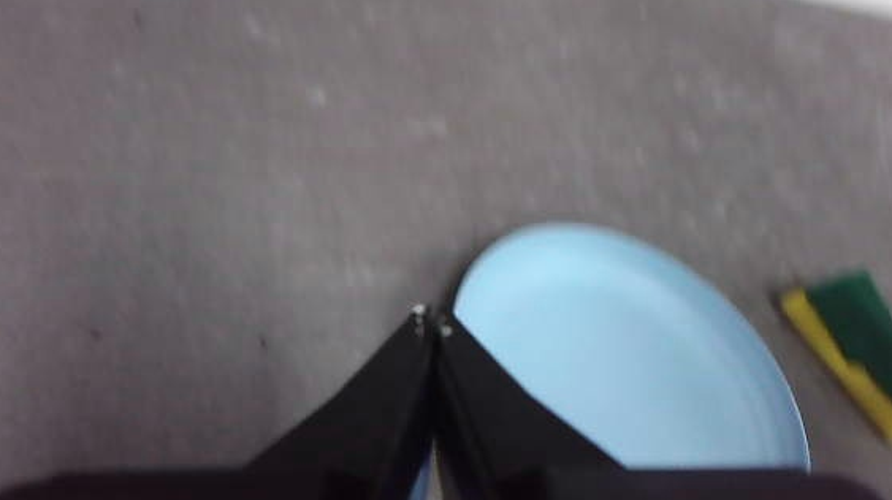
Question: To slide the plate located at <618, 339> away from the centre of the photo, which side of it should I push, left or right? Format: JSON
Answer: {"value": "left"}

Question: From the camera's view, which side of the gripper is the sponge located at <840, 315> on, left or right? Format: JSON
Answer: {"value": "right"}

